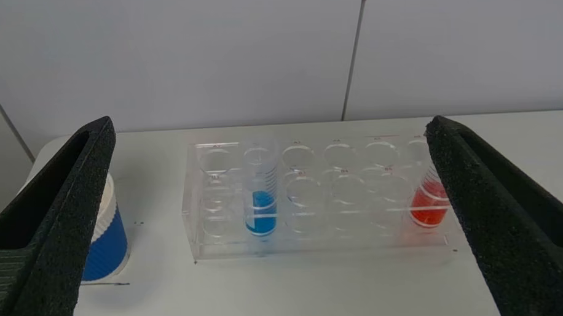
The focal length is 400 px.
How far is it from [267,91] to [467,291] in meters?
0.277

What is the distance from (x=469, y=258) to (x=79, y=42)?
43.1cm

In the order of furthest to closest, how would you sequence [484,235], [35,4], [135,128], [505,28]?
[135,128]
[505,28]
[35,4]
[484,235]

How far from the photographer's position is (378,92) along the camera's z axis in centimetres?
48.1

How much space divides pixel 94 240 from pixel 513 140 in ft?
1.535

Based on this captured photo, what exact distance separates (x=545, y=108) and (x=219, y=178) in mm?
433

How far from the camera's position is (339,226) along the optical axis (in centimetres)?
38.2

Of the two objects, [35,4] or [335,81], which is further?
[335,81]

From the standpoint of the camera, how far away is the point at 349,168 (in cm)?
43.3

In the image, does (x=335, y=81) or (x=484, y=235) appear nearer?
(x=484, y=235)

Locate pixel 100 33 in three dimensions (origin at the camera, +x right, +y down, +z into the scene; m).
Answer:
(-0.182, -0.125, 0.375)

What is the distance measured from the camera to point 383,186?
39.4 cm

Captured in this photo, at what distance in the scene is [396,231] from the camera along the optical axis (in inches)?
15.17

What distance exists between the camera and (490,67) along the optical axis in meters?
0.471

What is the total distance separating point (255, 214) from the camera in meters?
0.335

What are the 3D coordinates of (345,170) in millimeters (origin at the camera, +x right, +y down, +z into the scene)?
(66, 13, 431)

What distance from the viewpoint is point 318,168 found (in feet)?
1.433

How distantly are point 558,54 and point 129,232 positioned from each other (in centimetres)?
50.3

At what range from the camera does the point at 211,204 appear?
37.1 cm

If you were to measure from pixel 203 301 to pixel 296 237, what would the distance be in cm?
10.3

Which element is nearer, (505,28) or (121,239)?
(121,239)

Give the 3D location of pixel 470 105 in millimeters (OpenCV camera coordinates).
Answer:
(233, -66, 516)

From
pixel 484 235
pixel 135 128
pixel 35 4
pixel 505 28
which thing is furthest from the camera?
pixel 135 128
